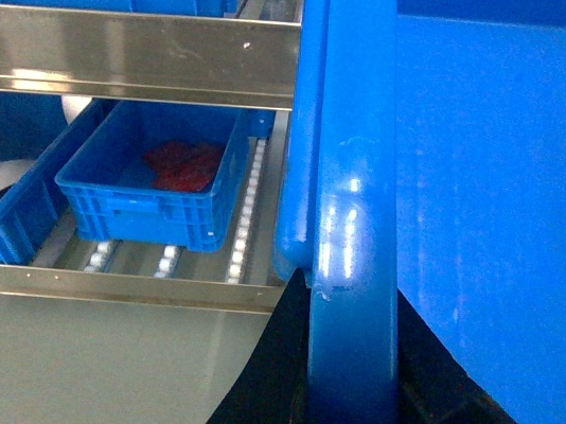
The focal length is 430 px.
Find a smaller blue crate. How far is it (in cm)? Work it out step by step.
Position in the image: (178, 215)
Endpoints: (67, 164), (240, 182)
Apparent size = √((240 - 67)² + (182 - 164)²) = 174 px
Physical size ≈ 34.5 cm
Depth = focal length × physical size / apparent size = 430 × 34.5 / 174 = 85.3 cm
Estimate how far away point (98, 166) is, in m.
0.91
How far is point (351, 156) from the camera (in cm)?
8.2
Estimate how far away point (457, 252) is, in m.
0.24
